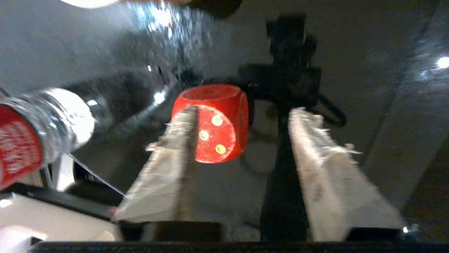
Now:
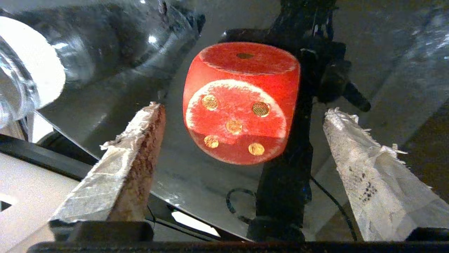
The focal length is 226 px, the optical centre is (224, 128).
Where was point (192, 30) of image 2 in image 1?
[178, 82]
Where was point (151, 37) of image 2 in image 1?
[152, 91]
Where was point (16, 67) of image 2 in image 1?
[62, 118]
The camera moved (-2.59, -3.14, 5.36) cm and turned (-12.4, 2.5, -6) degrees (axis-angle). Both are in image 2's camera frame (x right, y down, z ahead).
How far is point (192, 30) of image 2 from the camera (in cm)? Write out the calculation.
Same point in image 1: (178, 82)
Lens distortion: small
Without the rotation = (178, 82) rotated by (12.4, -2.5, 6) degrees = (172, 21)
Shift in x = 172 − 192 = -20 px
Pixels from centre = 172 − 224 = -52 px
Depth = (focal length × move right − pixels from centre × move ahead) ÷ shift = (226 × (-2.59) − (-52) × 5.36) ÷ (-20) = (-585.34 − (-278.72)) ÷ (-20) = -306.62 ÷ (-20) = 15.3 cm
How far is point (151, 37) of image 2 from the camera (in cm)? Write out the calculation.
Same point in image 1: (152, 91)
Lens distortion: small
Without the rotation = (152, 91) rotated by (12.4, -2.5, 6) degrees = (143, 28)
Shift in y = 28 − 37 = -9 px, too small to triangulate
Estimated depth ≈ 15.2 cm
